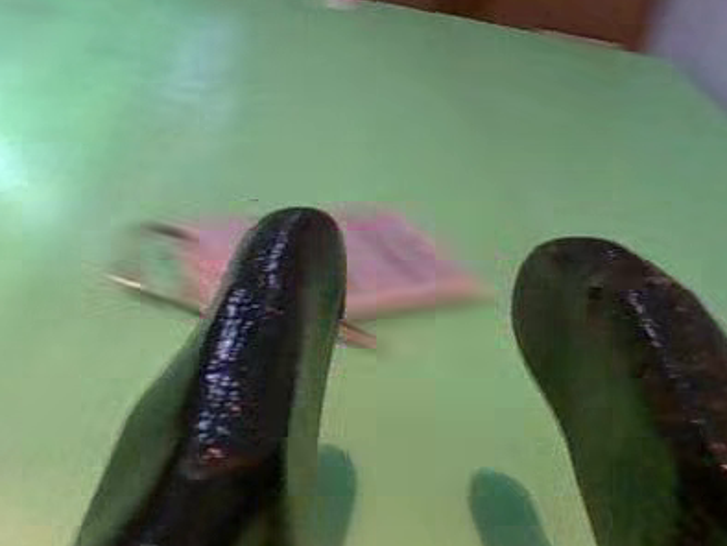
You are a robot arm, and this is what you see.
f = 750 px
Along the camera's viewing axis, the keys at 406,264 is 23.5 cm out.
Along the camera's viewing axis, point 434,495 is 16.7 cm out.
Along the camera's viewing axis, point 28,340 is 18.4 cm out.
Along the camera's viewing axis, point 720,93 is 52.3 cm out.
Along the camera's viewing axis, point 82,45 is 36.2 cm out.
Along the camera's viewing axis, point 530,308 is 10.2 cm out.
